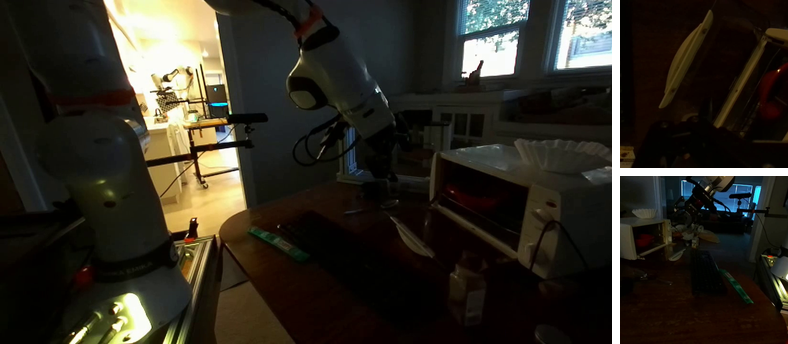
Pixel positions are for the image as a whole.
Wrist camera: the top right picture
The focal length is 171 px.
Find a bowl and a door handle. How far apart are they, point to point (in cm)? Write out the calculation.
Bowl: pixel (768, 85), depth ≈ 35.7 cm
Door handle: pixel (684, 62), depth ≈ 30.1 cm
Gap in the image plane ≈ 16.7 cm
Depth gap = 35.7 - 30.1 = 5.6 cm
Distance = √(gap in the image plane² + depth gap²) = √(16.7² + 5.6²) = 17.6 cm
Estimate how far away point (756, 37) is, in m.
0.41
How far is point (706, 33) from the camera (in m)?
0.31
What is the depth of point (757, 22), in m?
0.42
